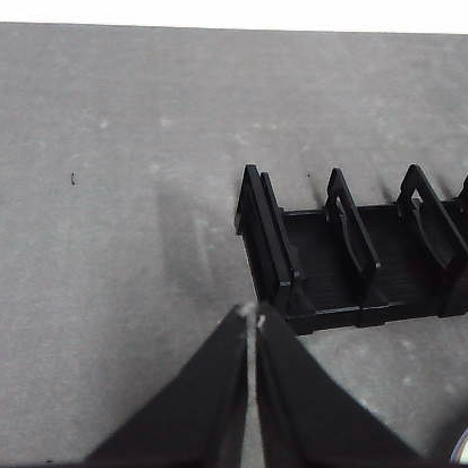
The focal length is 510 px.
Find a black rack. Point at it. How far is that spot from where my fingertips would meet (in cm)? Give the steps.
Where the fingertips would meet: at (256, 320), depth ≈ 12.3 cm
Black rack: at (346, 263), depth ≈ 45.6 cm
Ahead = object depth - fingertip depth = 45.6 - 12.3 = 33.3 cm
Right of the fingertips ≈ 8.2 cm
Down from the fingertips ≈ 3.0 cm
Straight-line distance = √(ahead² + right² + down²) = √(33.3² + 8.2² + 3.0²) = 34.4 cm
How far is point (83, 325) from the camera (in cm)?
39.4
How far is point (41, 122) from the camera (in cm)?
54.2
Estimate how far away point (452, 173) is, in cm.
57.9
